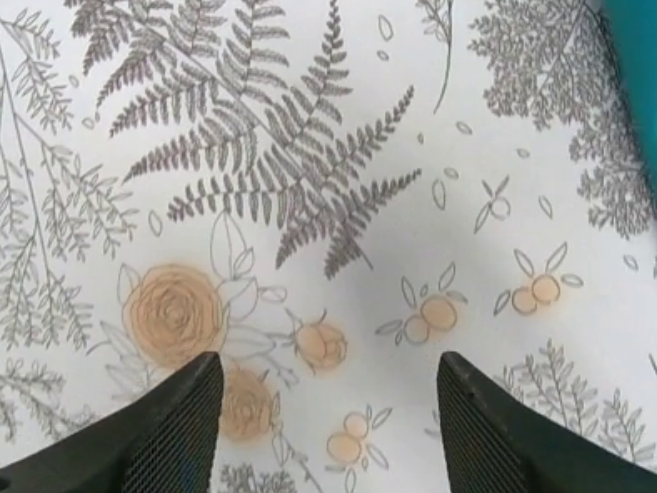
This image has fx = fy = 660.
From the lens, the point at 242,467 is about 24.5 cm away.
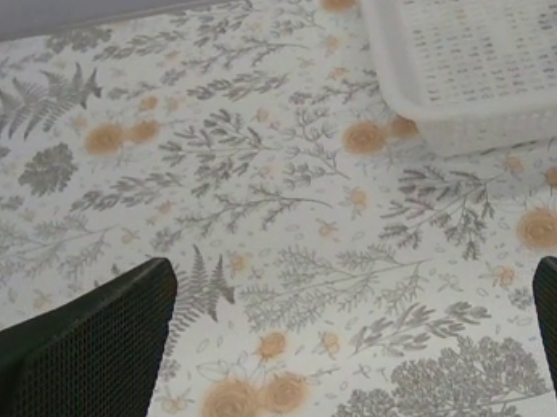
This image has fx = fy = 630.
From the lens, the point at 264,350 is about 49.3 cm away.
